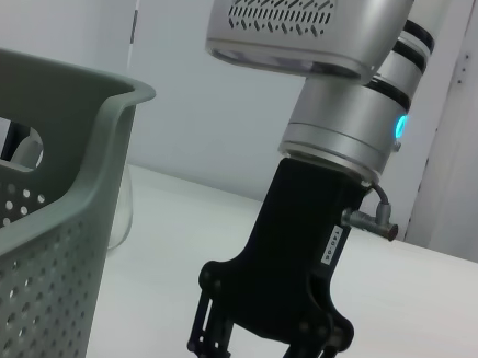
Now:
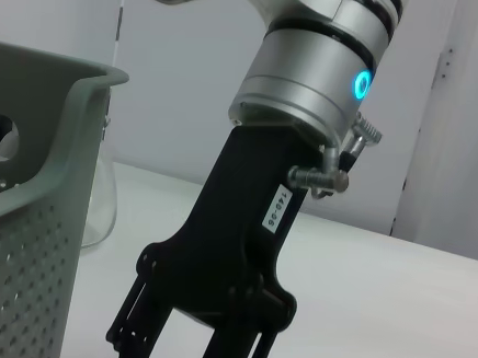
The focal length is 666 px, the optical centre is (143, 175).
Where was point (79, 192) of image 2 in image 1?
[106, 206]
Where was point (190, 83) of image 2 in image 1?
[204, 86]
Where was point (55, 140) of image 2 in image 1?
[85, 157]
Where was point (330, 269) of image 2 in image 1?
[346, 276]
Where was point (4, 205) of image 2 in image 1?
[39, 225]
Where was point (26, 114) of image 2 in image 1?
[51, 125]
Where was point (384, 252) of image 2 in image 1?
[399, 258]
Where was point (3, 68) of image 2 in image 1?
[29, 80]
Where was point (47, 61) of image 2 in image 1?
[73, 74]
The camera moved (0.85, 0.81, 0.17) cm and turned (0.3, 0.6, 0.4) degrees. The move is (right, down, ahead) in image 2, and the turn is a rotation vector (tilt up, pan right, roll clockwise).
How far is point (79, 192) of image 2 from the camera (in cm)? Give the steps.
In image 1: (106, 206)
Lens distortion: small
With the camera's turn undone = (106, 206) rotated by (-0.3, -0.6, -0.4) degrees = (99, 210)
Shift in x = 99 − 79 = 20 px
Pixels from centre = 99 − 143 = -44 px
Depth = (focal length × move right − pixels from centre × move ahead) / shift = (666 × 0.85 − (-44) × 0.17) / 20 = (566.1 − (-7.48)) / 20 = 573.58 / 20 = 28.7 cm
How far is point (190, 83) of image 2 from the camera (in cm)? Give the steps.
In image 1: (204, 86)
Lens distortion: small
With the camera's turn undone = (204, 86) rotated by (-0.3, -0.6, -0.4) degrees = (196, 89)
Shift in x = 196 − 190 = 6 px, too small to triangulate
Estimated depth ≈ 88.4 cm
